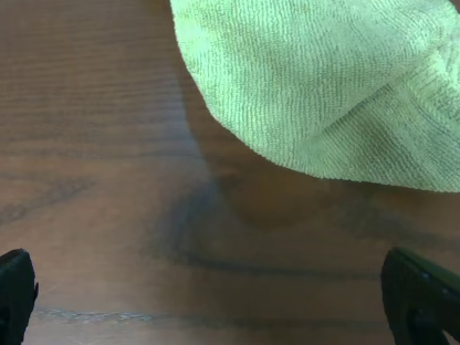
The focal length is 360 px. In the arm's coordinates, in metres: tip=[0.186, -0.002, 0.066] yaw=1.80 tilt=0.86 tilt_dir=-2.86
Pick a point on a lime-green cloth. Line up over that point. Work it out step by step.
Lime-green cloth: at (352, 79)
Where the gripper would land: (211, 290)
Offset right in the picture ≈ 0.061 m
Offset up in the picture ≈ 0.080 m
Picture right, in the arm's axes = (cos(yaw), sin(yaw)) = (cos(1.80), sin(1.80)) = (-0.227, 0.974)
Picture up, in the arm's axes = (-sin(yaw), cos(yaw)) = (-0.974, -0.227)
Move = offset right × picture right + offset up × picture up = 0.061 × (-0.227, 0.974) + 0.080 × (-0.974, -0.227) = (-0.092, 0.041) m
Target = tip + move = (0.186, -0.002) + (-0.092, 0.041) = (0.094, 0.039) m
Length of the move = √((-0.092)² + 0.041²) = 0.101 m
Lined up before moving (within 0.02 m)? 0.101 ≥ 0.02, so no
